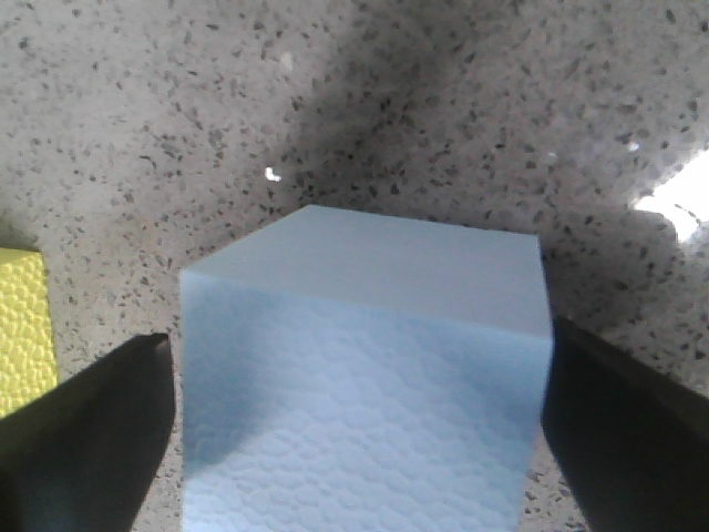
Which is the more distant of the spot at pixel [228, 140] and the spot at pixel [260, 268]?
The spot at pixel [228, 140].
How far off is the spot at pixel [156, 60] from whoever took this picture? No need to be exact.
6 inches.
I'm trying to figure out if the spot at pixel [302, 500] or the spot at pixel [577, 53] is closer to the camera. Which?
The spot at pixel [302, 500].
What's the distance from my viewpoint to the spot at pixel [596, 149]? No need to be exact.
5 inches.
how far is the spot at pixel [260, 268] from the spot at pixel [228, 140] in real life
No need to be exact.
3 inches.
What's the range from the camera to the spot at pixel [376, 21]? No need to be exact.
5 inches.
